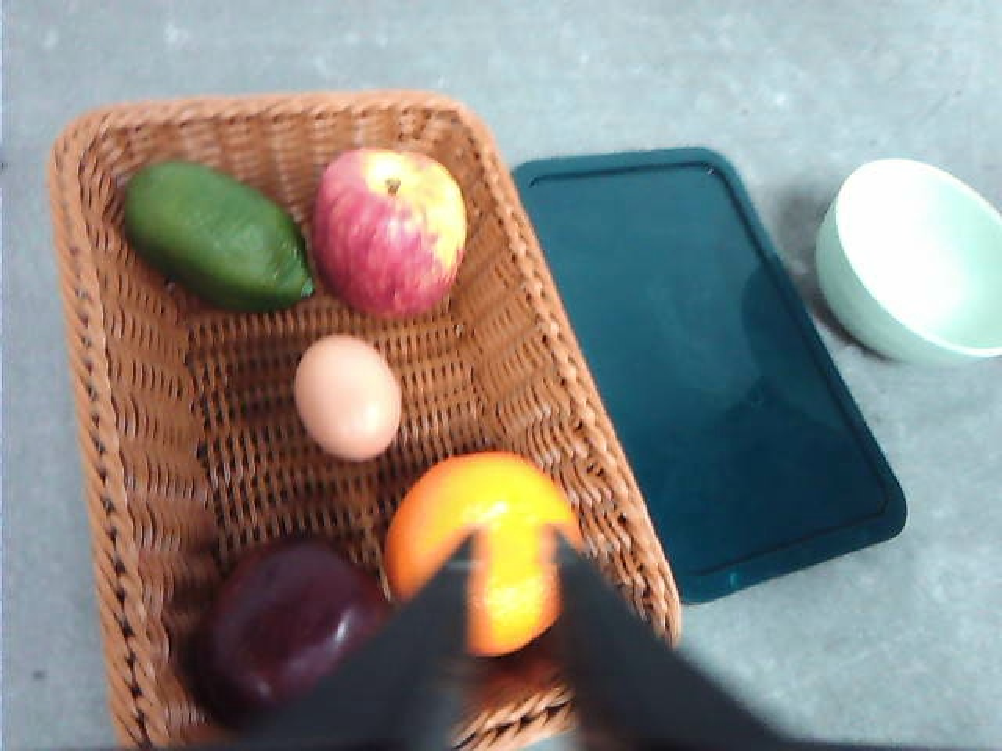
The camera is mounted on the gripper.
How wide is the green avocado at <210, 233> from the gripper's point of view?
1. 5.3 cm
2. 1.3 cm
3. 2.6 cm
1
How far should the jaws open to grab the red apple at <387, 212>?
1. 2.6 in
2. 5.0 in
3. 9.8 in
1
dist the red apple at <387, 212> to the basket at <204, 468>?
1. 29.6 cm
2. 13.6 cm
2
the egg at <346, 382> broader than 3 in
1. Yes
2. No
2
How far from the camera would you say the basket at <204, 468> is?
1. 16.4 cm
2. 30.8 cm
2
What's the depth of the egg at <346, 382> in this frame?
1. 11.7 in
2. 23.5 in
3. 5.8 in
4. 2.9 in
1
